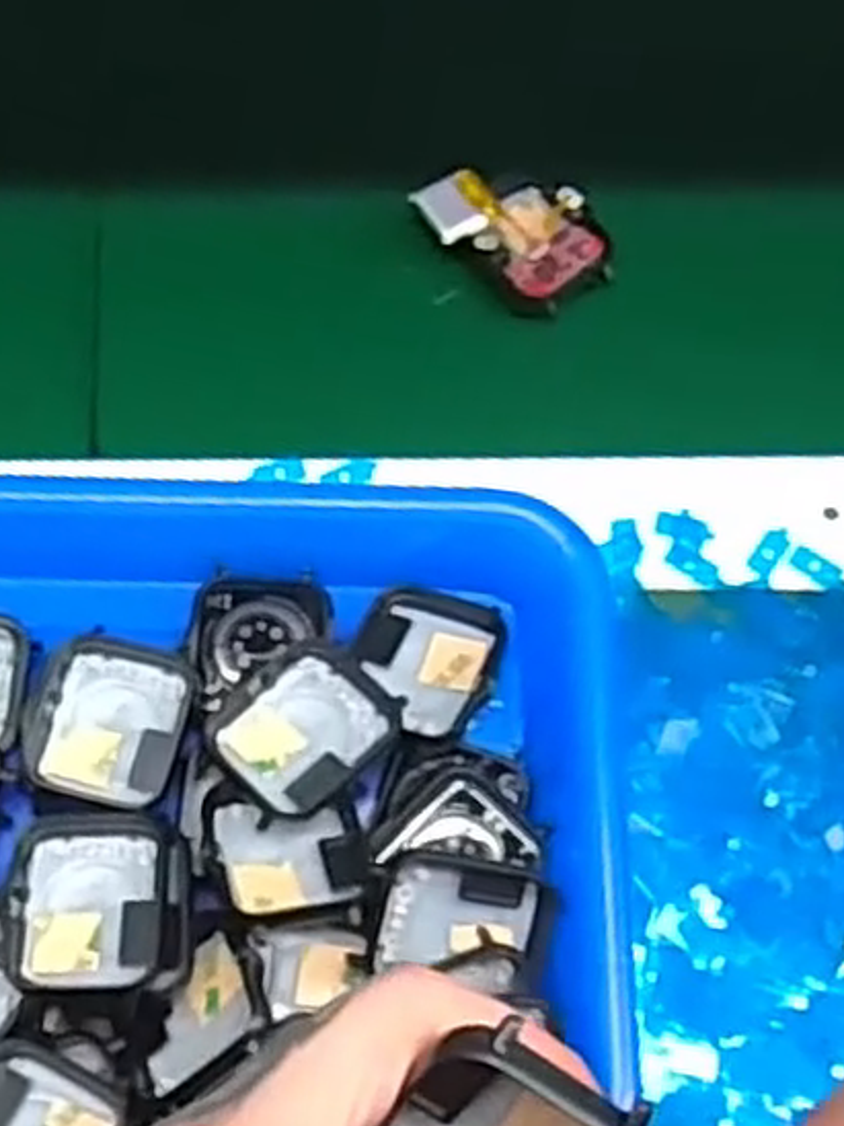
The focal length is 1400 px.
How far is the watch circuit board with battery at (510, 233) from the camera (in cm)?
42.1
